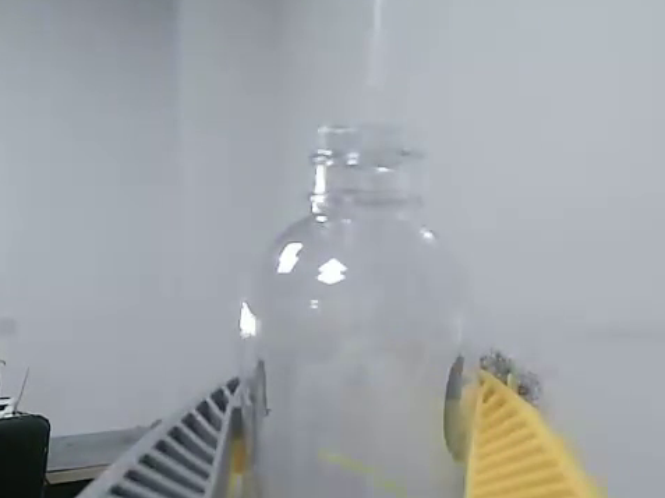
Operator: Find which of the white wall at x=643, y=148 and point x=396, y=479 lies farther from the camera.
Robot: That's the white wall at x=643, y=148.
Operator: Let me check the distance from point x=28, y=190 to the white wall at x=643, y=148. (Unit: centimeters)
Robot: ~182.2 centimeters
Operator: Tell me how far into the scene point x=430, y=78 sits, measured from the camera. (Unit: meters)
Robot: Approximately 1.485 meters.
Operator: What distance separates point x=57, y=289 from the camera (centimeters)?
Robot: About 210.9 centimeters.
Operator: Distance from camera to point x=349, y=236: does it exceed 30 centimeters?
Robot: No.
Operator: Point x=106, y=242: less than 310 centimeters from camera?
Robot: Yes.
